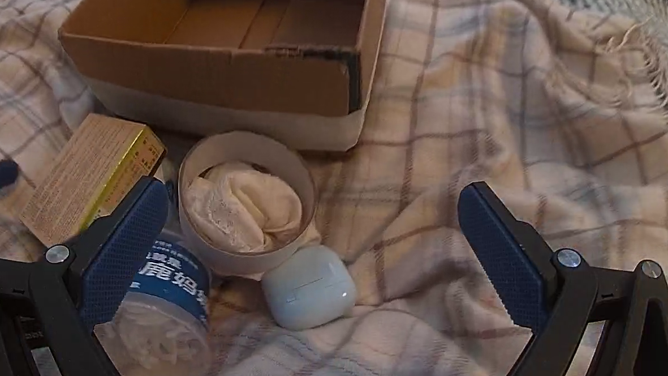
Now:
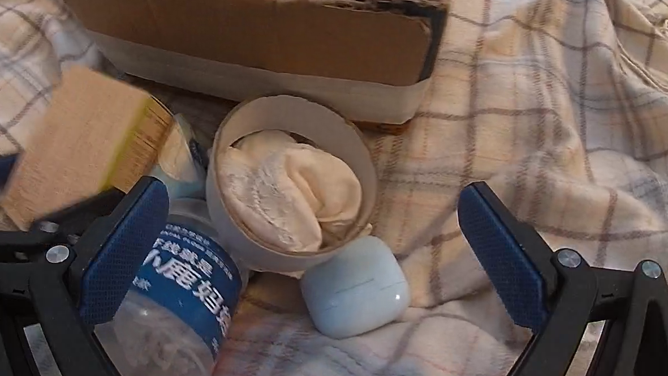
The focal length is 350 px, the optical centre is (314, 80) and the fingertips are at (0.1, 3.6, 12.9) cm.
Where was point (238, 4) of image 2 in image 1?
[204, 56]
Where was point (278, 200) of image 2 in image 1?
[226, 212]
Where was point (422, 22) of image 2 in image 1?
[339, 65]
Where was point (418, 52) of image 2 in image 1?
[343, 89]
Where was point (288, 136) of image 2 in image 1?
[247, 166]
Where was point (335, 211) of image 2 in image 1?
[281, 223]
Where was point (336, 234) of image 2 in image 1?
[284, 241]
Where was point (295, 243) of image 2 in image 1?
[243, 246]
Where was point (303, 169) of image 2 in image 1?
[245, 187]
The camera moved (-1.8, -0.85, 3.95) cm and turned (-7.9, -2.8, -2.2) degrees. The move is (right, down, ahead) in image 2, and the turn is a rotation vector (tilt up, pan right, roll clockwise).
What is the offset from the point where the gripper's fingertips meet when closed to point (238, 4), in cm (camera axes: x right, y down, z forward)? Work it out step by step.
Match in image 1: (204, 56)
Lens distortion: too large to triangulate
Depth ≈ 13.6 cm
Right of the camera ≈ -3.1 cm
Down from the camera ≈ -3.0 cm
From the fingertips = (right, down, depth) − fingertips = (-3.1, -3.0, 13.6) − (0.1, 3.6, 12.9) = (-3.2, -6.6, 0.7) cm
Between the fingers? no
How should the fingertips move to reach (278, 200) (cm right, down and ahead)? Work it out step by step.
Match in image 1: (226, 212)
Lens distortion: too large to triangulate
Depth ≈ 13.1 cm
Right of the camera ≈ -1.4 cm
Down from the camera ≈ 4.7 cm
From the fingertips = (right, down, depth) − fingertips = (-1.4, 4.7, 13.1) − (0.1, 3.6, 12.9) = (-1.5, 1.1, 0.2) cm
Between the fingers? maybe
